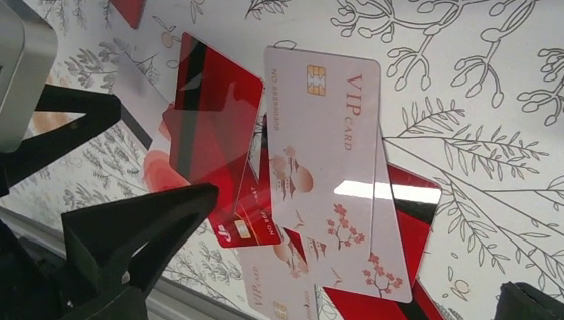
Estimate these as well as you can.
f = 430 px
Let me know the depth of the spot at pixel [552, 30]. Answer in a sentence. The distance from the camera to the spot at pixel [552, 30] is 0.111 metres.
What distance separates the spot at pixel [355, 284] from the camera? Answer in a sentence. Looking through the camera, the spot at pixel [355, 284] is about 0.199 metres away.
I'd like the distance from the camera to the spot at pixel [376, 160]. Answer in a sentence. Relative to the camera, the spot at pixel [376, 160] sits at a depth of 0.166 metres.
Please report the distance between the lens and the spot at pixel [105, 49]. Answer in a sentence. Relative to the camera, the spot at pixel [105, 49] sits at a depth of 0.267 metres.
